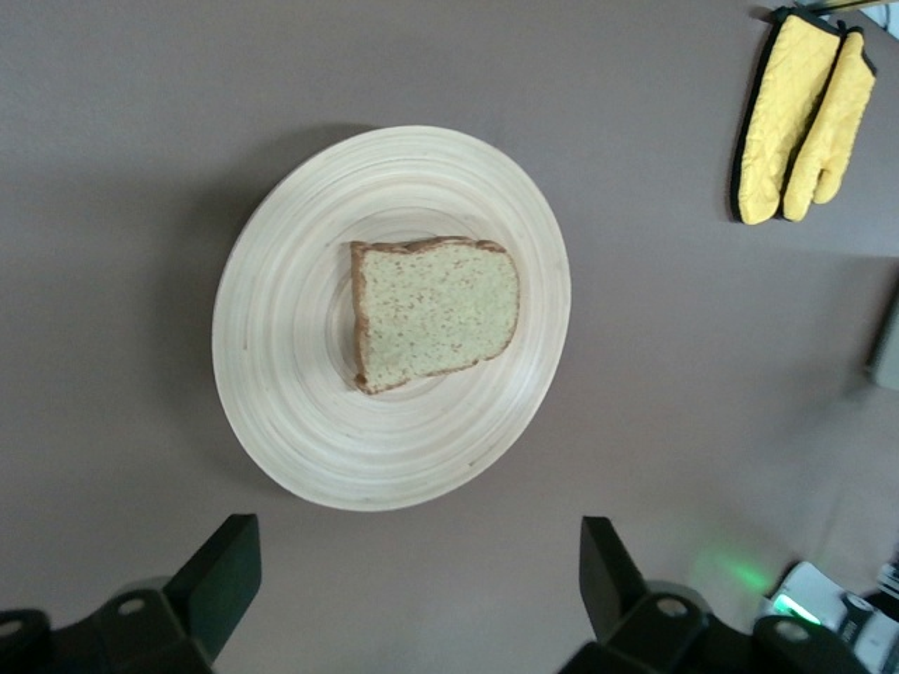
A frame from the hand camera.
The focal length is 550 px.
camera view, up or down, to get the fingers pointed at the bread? Up.
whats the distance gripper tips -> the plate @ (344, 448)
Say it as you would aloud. Twenty-eight centimetres.
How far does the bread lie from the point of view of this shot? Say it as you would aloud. Forty-three centimetres.
